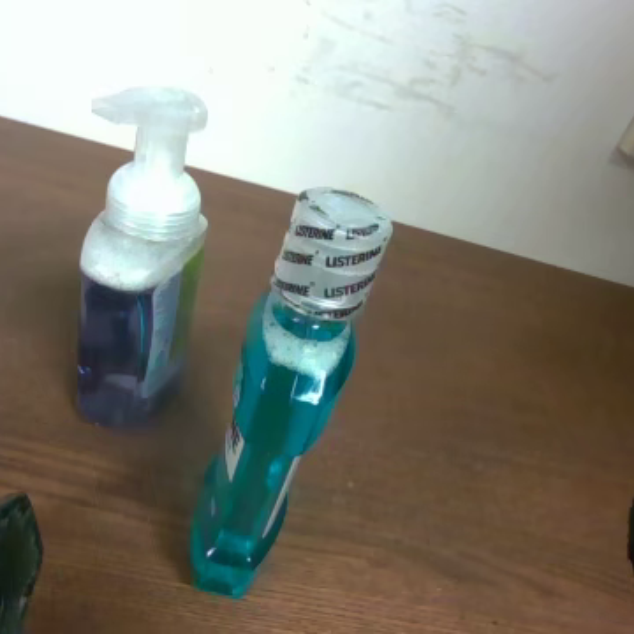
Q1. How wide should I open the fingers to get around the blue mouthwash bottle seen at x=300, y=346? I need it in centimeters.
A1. roughly 3.6 centimeters

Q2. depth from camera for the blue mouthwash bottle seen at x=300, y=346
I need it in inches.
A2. roughly 7.3 inches

